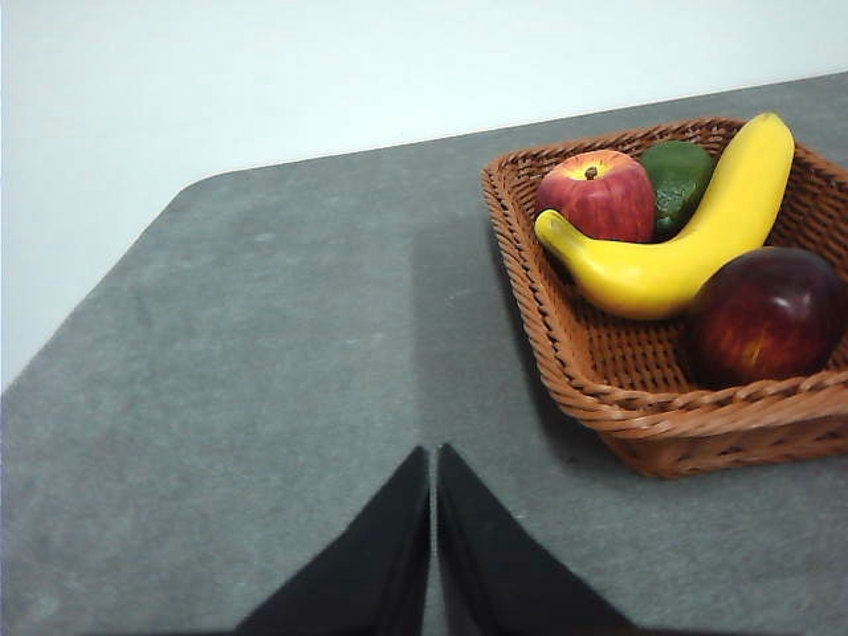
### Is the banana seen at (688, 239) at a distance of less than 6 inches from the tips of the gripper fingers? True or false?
false

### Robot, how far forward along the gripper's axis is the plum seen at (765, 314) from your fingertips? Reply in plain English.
The approach depth from the fingertips to the plum seen at (765, 314) is about 4.8 inches.

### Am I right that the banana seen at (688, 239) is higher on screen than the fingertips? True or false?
True.

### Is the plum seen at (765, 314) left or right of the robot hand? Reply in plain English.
Relative to the end effector, the plum seen at (765, 314) falls on the right.

